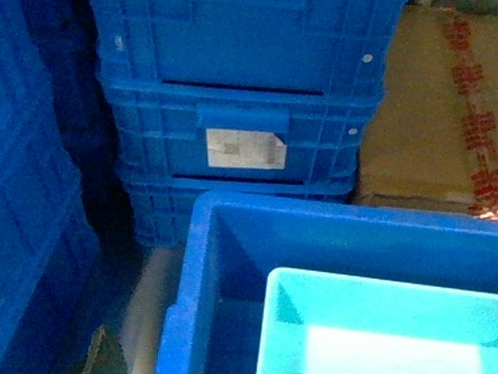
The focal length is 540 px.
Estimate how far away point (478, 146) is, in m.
0.803
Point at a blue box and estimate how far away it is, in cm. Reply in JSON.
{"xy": [165, 121], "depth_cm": 61.4}
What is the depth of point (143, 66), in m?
0.558
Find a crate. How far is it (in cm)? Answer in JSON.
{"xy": [189, 14], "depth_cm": 51.3}
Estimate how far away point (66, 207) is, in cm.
66.2
